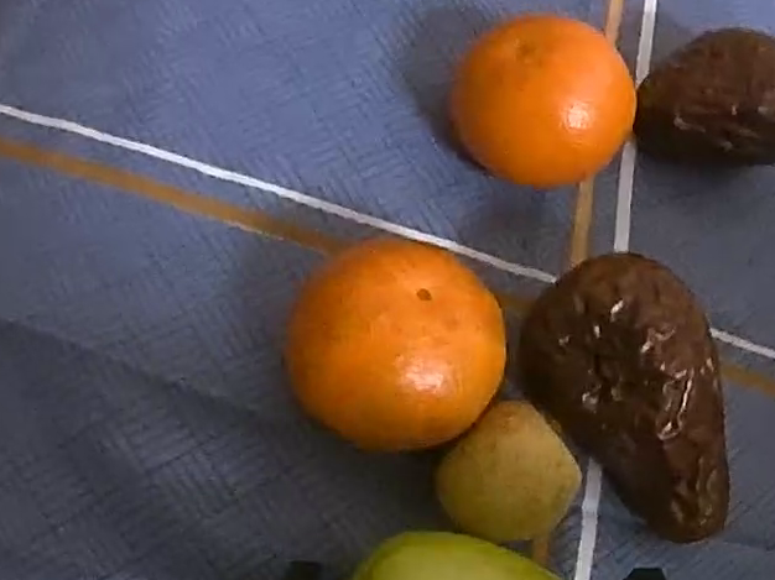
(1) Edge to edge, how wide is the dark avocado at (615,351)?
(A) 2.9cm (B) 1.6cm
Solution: (A) 2.9cm
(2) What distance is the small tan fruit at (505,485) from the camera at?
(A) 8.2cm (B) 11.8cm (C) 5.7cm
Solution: (B) 11.8cm
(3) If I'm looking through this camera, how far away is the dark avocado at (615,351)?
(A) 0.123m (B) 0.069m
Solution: (A) 0.123m
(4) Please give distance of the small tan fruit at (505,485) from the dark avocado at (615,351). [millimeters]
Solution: 28mm
